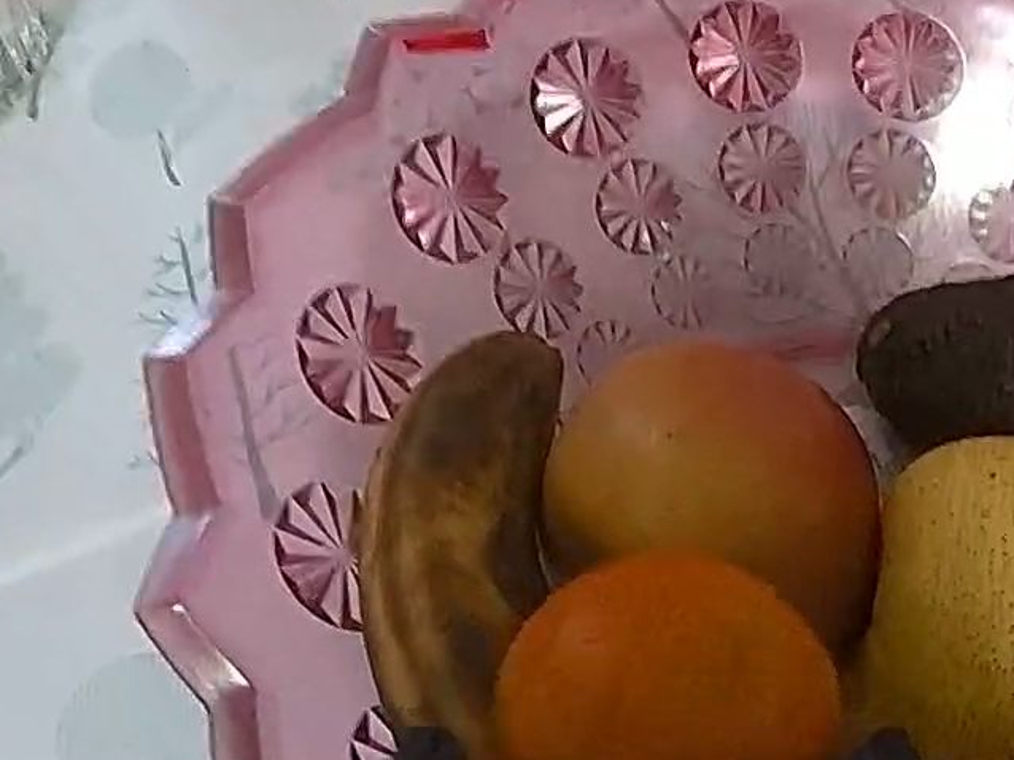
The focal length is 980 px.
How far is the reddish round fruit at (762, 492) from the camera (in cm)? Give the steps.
Actual size ≈ 5.5 cm
Endpoints: (559, 436), (877, 524)
Size in pixels = √((877 − 559)² + (524 − 436)²) = 330 px
Depth = focal length × actual size / size in pixels = 980 × 5.5 / 330 = 16.3 cm
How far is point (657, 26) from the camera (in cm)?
21.8
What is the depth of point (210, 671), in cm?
14.0
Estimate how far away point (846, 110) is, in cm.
23.4
